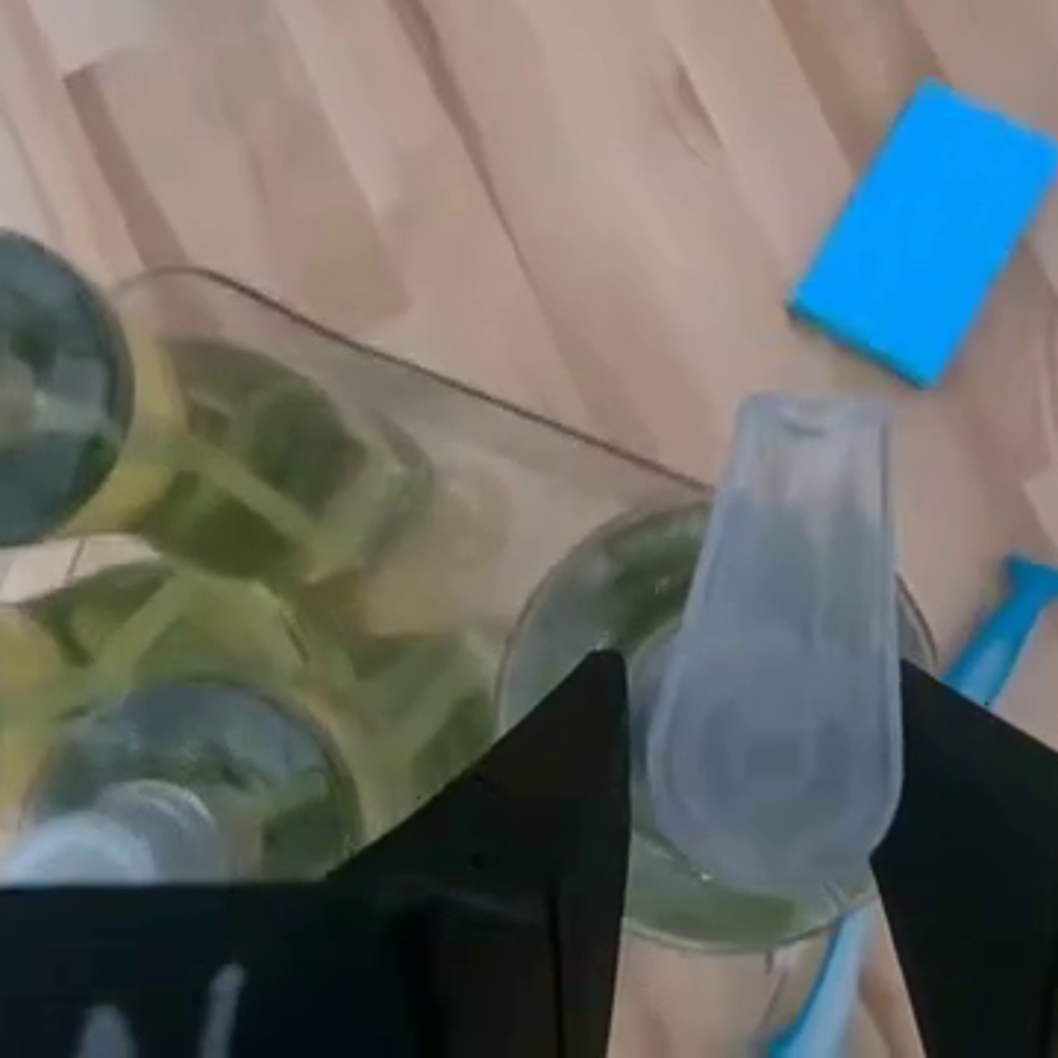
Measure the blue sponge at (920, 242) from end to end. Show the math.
Physical size ≈ 10.3 cm
Edges: (860, 349), (992, 117)
Size in pixels = √((992 − 860)² + (349 − 117)²) = 267 px
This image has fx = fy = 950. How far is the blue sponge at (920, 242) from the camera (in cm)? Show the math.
Depth = focal length × physical size / size in pixels = 950 × 10.3 / 267 = 36.6 cm
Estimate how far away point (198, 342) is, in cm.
37.4
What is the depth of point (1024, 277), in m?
0.370
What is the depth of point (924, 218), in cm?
35.7
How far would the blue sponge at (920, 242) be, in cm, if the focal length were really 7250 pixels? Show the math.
Depth = focal length × physical size / size in pixels = 7250 × 10.3 / 267 = 279.7 cm
